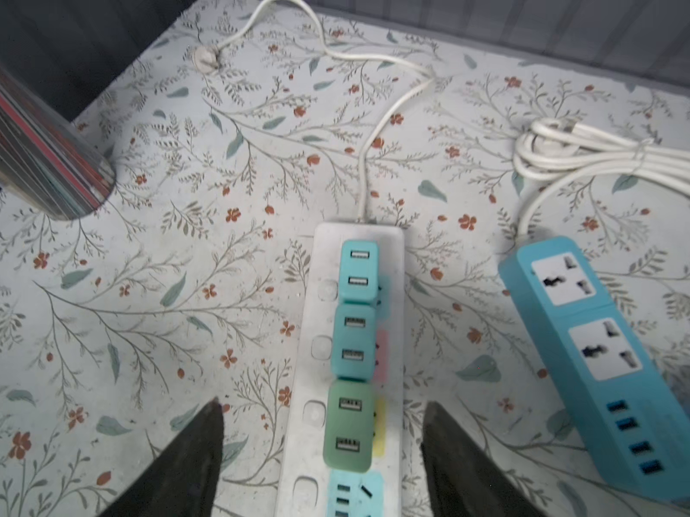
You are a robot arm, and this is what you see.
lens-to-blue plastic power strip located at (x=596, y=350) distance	21.5 centimeters
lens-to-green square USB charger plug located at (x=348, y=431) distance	15.8 centimeters
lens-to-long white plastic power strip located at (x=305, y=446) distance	19.5 centimeters
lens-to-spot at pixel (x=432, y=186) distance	30.6 centimeters
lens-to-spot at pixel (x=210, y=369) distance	24.2 centimeters
